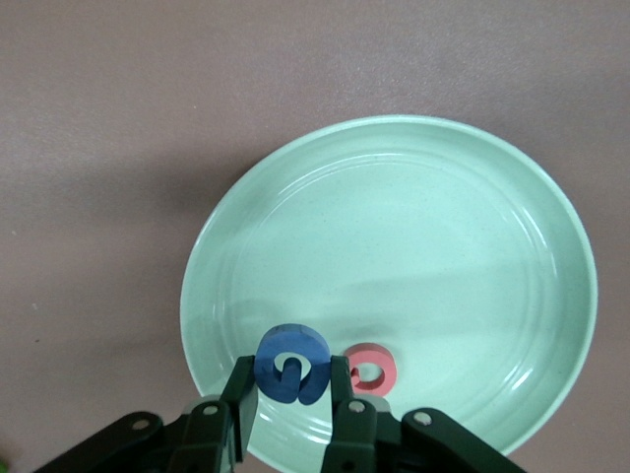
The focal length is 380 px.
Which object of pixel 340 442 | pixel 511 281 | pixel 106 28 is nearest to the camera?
pixel 340 442

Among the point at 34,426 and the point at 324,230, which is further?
the point at 34,426

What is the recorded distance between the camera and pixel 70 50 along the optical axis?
6.82 inches

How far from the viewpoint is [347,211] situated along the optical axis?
18.8 centimetres

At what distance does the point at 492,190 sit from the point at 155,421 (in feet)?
0.550

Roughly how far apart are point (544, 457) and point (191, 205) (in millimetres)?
256

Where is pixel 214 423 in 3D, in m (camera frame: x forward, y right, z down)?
(0.109, -0.030, 0.053)

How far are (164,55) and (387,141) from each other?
0.359 feet

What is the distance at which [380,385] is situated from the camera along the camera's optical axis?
0.204 m

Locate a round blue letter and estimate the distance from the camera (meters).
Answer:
[292,366], 0.150 meters

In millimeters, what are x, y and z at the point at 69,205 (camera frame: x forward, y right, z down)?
(192, -126, -17)

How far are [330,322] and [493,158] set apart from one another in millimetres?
113

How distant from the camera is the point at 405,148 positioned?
0.176m

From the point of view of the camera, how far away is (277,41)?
0.172m

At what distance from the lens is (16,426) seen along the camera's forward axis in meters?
0.227

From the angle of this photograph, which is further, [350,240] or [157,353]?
[157,353]

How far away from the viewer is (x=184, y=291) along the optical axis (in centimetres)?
17.4

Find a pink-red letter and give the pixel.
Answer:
(372, 368)

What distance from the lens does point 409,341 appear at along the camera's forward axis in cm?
20.6
